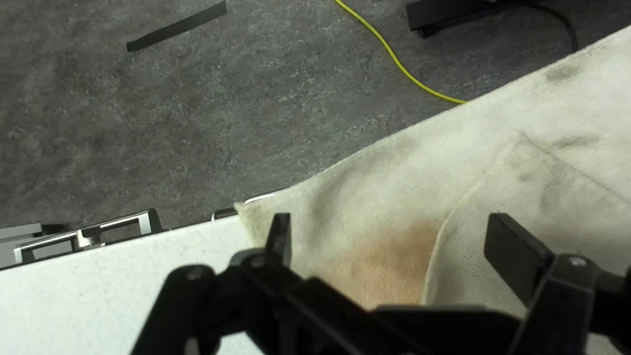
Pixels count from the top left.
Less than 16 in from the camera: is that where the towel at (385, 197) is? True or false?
True.
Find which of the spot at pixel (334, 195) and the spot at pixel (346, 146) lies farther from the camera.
The spot at pixel (346, 146).
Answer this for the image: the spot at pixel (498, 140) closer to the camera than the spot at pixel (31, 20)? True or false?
True.
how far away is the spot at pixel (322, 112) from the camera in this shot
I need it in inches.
46.9 in.
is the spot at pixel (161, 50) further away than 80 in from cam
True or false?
False.
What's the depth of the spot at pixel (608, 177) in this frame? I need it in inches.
6.9 in.
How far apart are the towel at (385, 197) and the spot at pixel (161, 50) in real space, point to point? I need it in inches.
56.7 in.
